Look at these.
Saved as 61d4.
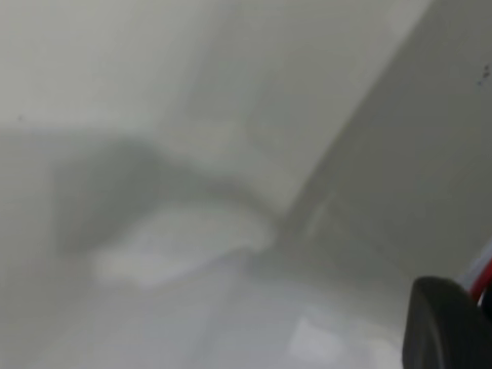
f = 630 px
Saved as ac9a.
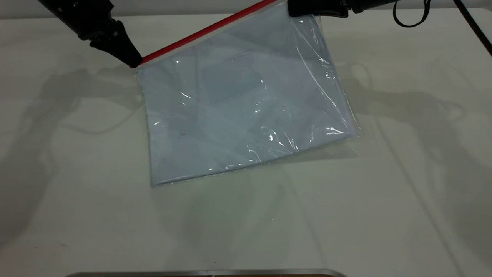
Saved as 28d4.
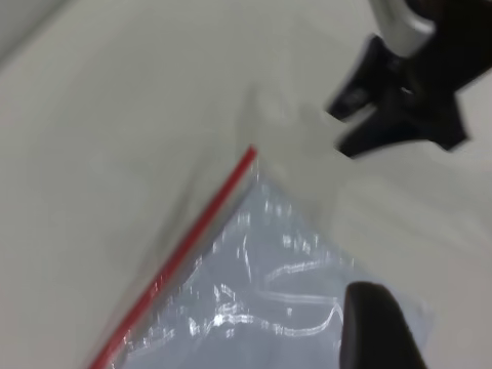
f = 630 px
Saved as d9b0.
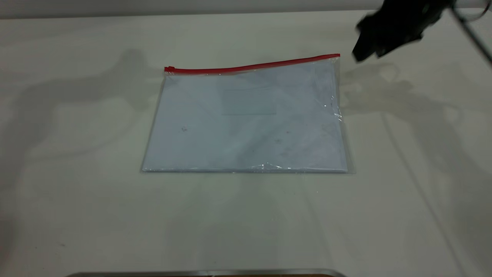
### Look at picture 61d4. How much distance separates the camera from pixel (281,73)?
187 millimetres from the camera.

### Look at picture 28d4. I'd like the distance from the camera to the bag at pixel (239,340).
Approximately 505 millimetres.

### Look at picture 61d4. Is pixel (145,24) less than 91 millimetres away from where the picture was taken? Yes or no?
no

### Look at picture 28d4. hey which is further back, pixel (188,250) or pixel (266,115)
It would be pixel (266,115).

